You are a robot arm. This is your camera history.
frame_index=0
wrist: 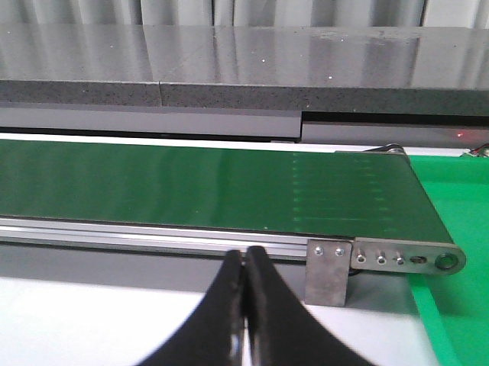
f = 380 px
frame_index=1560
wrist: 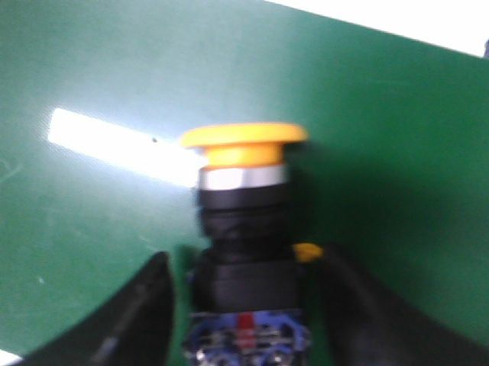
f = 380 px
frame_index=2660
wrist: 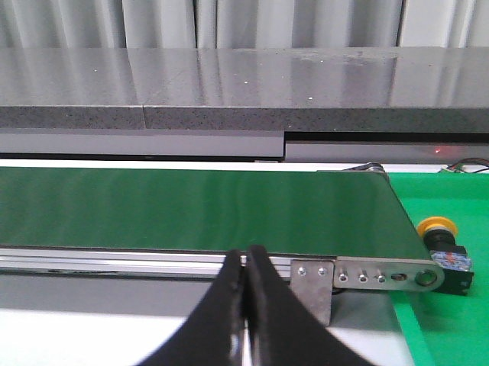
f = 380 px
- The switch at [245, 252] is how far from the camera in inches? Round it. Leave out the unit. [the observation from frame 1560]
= 4
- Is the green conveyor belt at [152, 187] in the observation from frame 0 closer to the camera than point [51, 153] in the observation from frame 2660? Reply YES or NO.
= YES
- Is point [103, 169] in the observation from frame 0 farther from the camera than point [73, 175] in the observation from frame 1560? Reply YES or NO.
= YES
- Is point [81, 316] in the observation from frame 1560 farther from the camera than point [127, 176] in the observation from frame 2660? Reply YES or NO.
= NO
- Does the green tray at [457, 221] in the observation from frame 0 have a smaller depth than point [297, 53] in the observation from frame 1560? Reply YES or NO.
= NO
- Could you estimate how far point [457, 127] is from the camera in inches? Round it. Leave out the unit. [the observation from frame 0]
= 23
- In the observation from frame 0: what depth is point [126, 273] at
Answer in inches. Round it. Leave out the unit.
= 14
